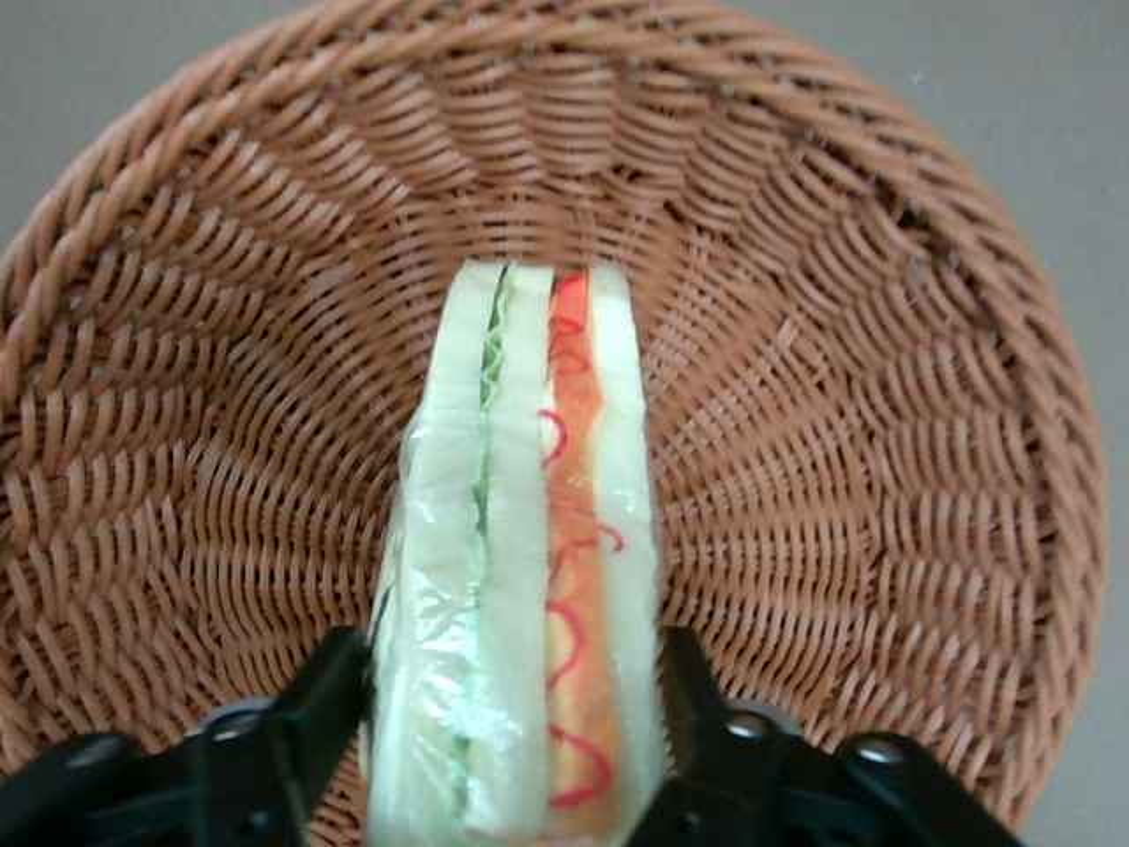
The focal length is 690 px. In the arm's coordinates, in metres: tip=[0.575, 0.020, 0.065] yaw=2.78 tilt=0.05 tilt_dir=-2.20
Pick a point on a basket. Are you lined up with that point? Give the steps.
Basket: at (847, 406)
Spot straight below the gripper: (518, 651)
Error right in the image ≈ 0.098 m
Error up in the image ≈ 0.054 m
Image right, in the arm's axes = (cos(yaw), sin(yaw)) = (cos(2.78), sin(2.78)) = (-0.935, 0.354)
Image up, in the arm's axes = (-sin(yaw), cos(yaw)) = (-0.354, -0.935)
Move = error right * image right + error up * image up = 0.098 * (-0.935, 0.354) + 0.054 * (-0.354, -0.935) = (-0.111, -0.016) m
Target = tip + move = (0.575, 0.020) + (-0.111, -0.016) = (0.464, 0.004) m
Length of the move = sqrt((-0.111)^2 + (-0.016)^2) = 0.112 m
Lined up (within 0.02 m)? 0.112 >= 0.02, so no
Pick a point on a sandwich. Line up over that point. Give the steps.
Sandwich: at (521, 532)
Spot straight below the gripper: (518, 651)
Error right in the image ≈ 0.002 m
Error up in the image ≈ 0.035 m
Image right, in the arm's axes = (cos(yaw), sin(yaw)) = (cos(2.78), sin(2.78)) = (-0.935, 0.354)
Image up, in the arm's axes = (-sin(yaw), cos(yaw)) = (-0.354, -0.935)
Move = error right * image right + error up * image up = 0.002 * (-0.935, 0.354) + 0.035 * (-0.354, -0.935) = (-0.014, -0.032) m
Target = tip + move = (0.575, 0.020) + (-0.014, -0.032) = (0.561, -0.012) m
Length of the move = sqrt((-0.014)^2 + (-0.032)^2) = 0.035 m
Lined up already (within 0.02 m)? 0.035 >= 0.02, so no
